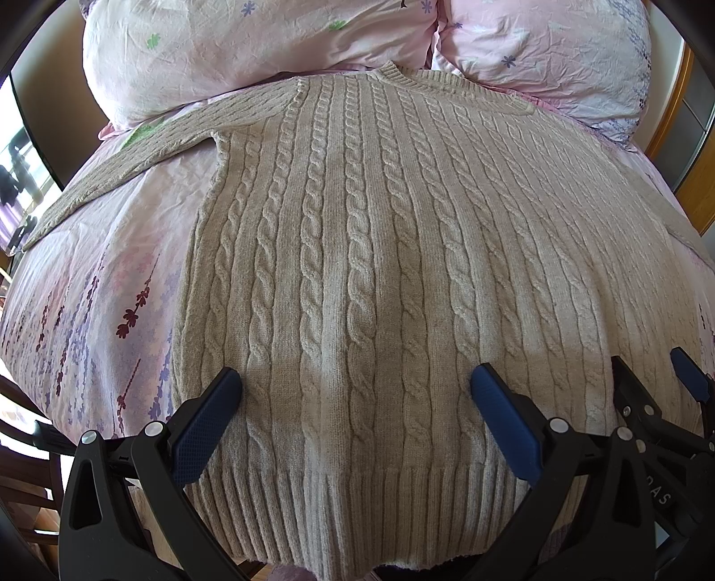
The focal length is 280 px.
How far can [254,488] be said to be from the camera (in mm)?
83

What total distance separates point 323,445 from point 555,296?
0.134 m

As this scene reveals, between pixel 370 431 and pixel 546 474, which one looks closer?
pixel 546 474

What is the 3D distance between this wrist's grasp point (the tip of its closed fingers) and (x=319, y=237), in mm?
65

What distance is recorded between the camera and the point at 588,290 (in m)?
0.120

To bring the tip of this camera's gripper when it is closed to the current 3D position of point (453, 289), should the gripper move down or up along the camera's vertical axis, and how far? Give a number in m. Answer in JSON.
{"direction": "up", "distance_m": 0.036}

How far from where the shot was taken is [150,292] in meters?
0.131

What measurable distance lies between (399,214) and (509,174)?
0.109 metres

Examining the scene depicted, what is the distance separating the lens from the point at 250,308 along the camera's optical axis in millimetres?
121

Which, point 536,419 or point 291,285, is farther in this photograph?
point 291,285

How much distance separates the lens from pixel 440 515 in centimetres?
7.9

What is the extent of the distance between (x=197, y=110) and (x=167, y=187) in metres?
0.159

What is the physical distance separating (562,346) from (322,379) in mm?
116

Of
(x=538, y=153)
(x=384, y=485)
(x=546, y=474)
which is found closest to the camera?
(x=546, y=474)

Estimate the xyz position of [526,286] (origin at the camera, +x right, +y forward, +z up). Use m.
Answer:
(0.088, 0.124, 0.003)

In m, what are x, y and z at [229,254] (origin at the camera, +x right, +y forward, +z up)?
(-0.066, 0.132, 0.019)

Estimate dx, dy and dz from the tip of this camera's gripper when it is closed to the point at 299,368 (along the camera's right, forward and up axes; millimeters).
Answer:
(-23, -23, 4)

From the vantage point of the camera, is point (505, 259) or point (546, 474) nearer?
point (546, 474)

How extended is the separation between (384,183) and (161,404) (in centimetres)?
17.5

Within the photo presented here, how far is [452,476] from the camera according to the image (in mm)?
87

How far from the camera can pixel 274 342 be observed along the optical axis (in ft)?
0.369

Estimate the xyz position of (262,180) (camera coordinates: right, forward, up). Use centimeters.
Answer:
(-6.3, 16.7, 7.4)

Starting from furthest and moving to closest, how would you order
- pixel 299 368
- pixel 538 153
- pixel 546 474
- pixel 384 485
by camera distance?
pixel 538 153, pixel 299 368, pixel 384 485, pixel 546 474

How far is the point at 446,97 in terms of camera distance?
0.251 metres

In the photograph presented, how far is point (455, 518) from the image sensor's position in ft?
0.254

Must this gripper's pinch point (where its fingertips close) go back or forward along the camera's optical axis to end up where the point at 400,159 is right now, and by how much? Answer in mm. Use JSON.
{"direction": "forward", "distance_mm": 44}

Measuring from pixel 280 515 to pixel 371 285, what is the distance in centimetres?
10.5
